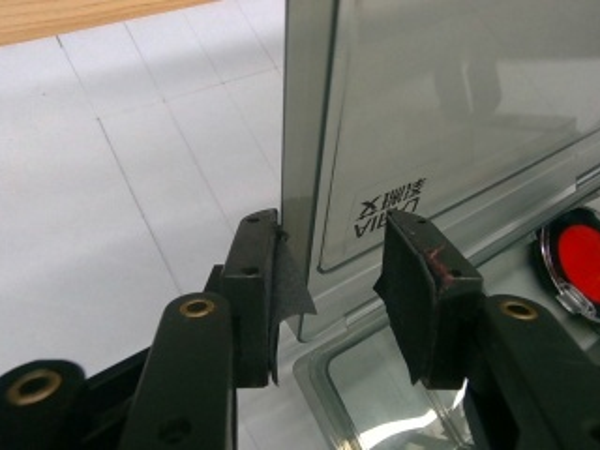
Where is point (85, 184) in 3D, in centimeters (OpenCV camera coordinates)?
(-8.9, -1.7, 16.6)

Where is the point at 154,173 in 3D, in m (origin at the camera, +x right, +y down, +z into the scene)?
(-0.063, -0.023, 0.175)

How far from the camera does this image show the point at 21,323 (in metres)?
0.143

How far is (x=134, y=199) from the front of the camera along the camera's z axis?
0.169 m

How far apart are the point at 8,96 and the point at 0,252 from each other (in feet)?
0.234

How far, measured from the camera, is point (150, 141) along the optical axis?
0.592 ft

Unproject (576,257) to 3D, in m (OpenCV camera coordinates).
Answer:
(0.134, 0.016, 0.198)

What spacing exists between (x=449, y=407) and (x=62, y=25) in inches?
9.83

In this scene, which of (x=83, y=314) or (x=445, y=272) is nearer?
(x=445, y=272)

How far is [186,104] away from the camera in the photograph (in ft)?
0.628

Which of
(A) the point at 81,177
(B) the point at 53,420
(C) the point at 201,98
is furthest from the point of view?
(C) the point at 201,98

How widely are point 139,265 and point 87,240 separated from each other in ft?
0.075

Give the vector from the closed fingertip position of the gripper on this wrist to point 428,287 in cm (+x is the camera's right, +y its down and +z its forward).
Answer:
(1.5, 0.5, -3.7)

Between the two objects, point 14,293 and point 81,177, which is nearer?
point 14,293

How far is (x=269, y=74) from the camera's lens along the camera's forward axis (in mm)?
209

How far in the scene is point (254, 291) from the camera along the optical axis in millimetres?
75

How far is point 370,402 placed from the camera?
6.35 inches

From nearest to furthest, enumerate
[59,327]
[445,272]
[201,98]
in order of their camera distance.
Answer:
[445,272], [59,327], [201,98]

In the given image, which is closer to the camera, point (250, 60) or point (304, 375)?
point (304, 375)

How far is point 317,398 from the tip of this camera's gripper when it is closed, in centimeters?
7.3

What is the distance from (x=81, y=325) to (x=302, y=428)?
9.1 cm

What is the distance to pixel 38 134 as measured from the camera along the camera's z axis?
0.555ft

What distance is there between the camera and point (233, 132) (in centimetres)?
19.2

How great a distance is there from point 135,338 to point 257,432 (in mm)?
57

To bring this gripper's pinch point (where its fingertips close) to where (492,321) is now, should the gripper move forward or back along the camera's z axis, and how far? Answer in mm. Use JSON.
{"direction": "back", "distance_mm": 46}

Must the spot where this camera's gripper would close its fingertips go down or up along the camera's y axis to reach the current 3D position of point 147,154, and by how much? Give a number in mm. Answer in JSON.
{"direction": "up", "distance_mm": 38}

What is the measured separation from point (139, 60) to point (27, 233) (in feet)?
0.315
